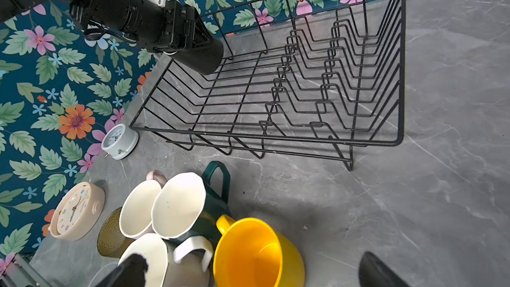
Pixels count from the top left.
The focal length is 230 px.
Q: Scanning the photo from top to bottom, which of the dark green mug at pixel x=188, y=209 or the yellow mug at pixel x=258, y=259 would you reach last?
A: the yellow mug
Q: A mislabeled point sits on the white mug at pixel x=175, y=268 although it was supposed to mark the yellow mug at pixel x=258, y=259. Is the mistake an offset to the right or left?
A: left
